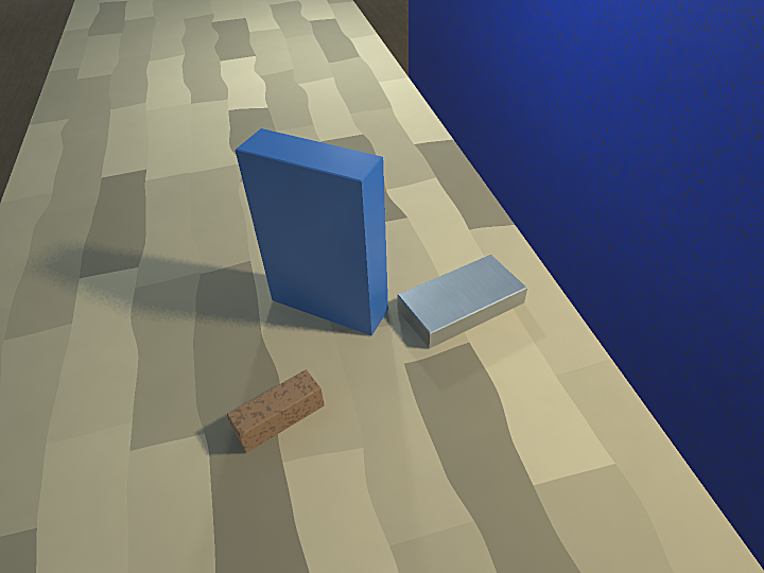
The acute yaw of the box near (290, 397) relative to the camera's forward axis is 56 deg.
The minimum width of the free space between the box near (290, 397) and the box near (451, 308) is 9.4 centimeters.
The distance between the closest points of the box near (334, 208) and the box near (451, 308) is 0.8 centimeters.
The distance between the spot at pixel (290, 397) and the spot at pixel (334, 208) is 13.3 centimeters.
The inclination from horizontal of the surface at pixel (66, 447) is 0 deg.
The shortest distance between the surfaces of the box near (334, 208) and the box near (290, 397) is 6.4 centimeters.
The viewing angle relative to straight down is 45 deg.
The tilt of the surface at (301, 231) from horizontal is 90 deg.
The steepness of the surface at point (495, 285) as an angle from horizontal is 0 deg.
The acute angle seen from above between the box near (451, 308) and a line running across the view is 30 deg.
